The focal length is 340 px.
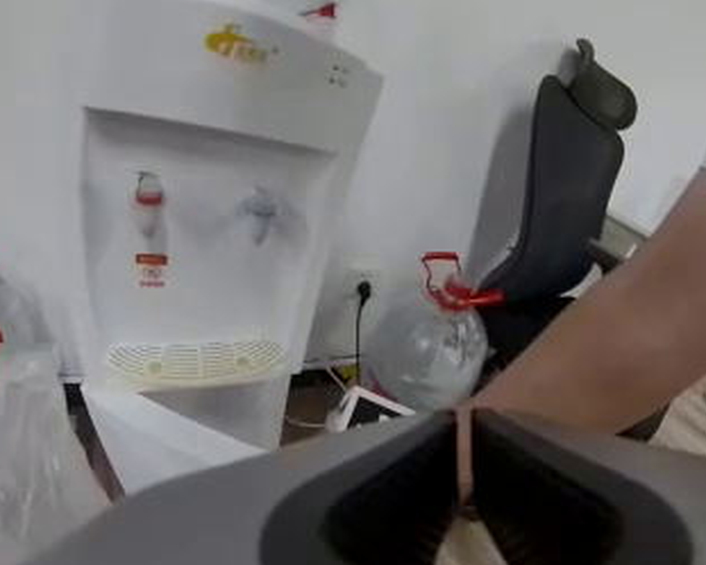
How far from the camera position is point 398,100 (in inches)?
24.66

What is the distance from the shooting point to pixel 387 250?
0.844 metres

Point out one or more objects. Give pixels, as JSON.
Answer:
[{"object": "white water dispenser", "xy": [216, 196]}]

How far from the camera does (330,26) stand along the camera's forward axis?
1.272 feet

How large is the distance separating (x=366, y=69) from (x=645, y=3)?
1136 mm

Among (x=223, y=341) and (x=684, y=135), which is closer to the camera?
(x=223, y=341)

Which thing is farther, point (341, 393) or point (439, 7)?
point (341, 393)

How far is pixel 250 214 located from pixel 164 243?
103 mm

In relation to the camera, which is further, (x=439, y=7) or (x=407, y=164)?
(x=407, y=164)

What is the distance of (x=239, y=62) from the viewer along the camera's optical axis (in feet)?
0.883

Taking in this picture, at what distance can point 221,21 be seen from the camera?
0.799 ft

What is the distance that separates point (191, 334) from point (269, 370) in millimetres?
117

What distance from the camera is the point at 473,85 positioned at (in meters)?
0.650

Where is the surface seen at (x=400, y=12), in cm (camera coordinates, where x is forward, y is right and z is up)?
(51.7, 5.9, 49.2)

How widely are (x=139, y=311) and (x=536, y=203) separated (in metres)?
0.769

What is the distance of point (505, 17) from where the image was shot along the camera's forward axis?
0.563m

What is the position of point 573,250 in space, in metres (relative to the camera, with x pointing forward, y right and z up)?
(0.840, 0.624, 0.083)

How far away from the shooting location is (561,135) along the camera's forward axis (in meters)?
0.665
